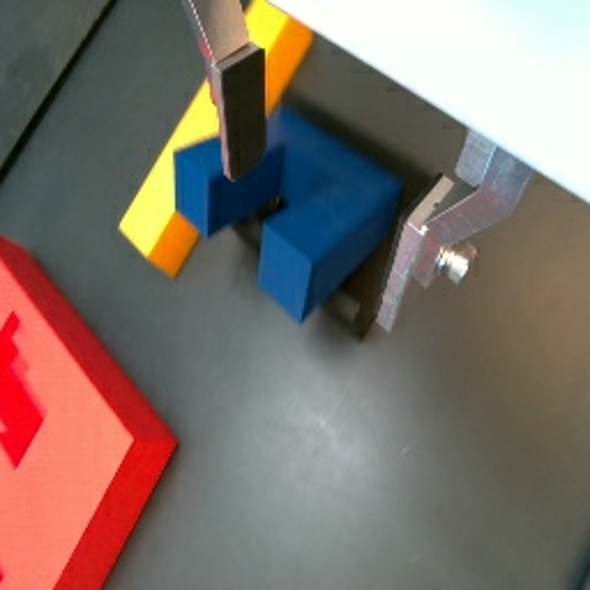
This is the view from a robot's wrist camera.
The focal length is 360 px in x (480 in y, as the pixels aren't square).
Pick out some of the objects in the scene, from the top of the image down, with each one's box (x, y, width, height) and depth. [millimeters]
yellow rectangular block: [120, 0, 193, 277], 269 mm
red block: [0, 237, 175, 353], 222 mm

